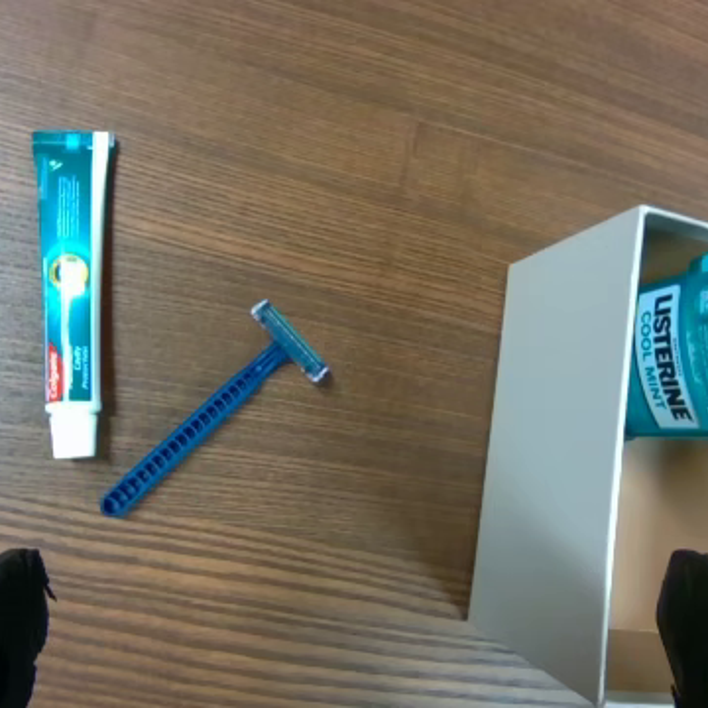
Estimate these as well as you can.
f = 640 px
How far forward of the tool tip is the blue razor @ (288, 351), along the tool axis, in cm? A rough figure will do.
19 centimetres more.

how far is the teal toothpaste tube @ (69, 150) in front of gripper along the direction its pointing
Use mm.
Estimated 217 millimetres.

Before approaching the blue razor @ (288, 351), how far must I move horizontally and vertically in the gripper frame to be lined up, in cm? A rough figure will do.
The in-plane displacement from the gripper axis to the blue razor @ (288, 351) amounts to 3 centimetres left and 5 centimetres down.

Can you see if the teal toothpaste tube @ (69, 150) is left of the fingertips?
yep

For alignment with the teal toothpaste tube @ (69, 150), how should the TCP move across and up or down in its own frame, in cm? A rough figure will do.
It's 13 centimetres left and 3 centimetres up in the gripper's frame.

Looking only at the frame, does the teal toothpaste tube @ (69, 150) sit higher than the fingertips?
Yep.

